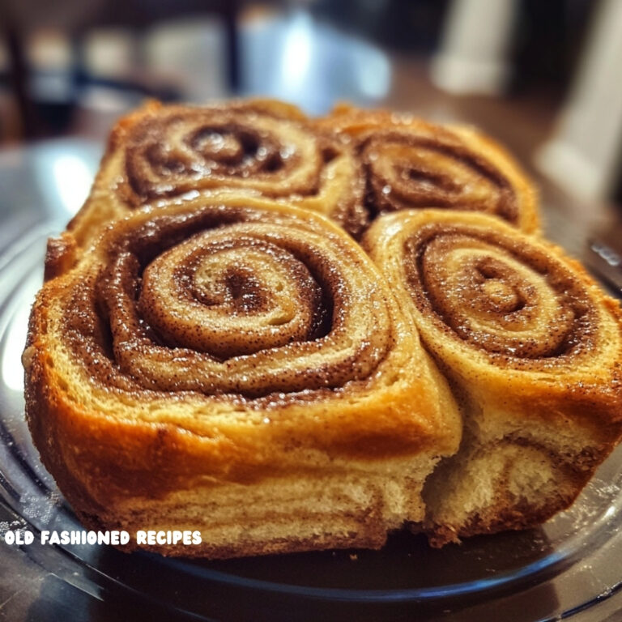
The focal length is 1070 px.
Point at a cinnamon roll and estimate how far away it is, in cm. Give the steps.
Position in the image: (234, 382)
Endpoints: (30, 321), (454, 450)
Size in the image = sqrt((454 - 30)^2 + (450 - 321)^2) = 443 px
Real size: about 9.5 cm
Depth = focal length * real size / size in the image = 1070 * 9.5 / 443 = 22.9 cm
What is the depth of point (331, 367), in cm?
22.6
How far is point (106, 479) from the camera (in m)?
0.217
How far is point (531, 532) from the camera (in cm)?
24.1
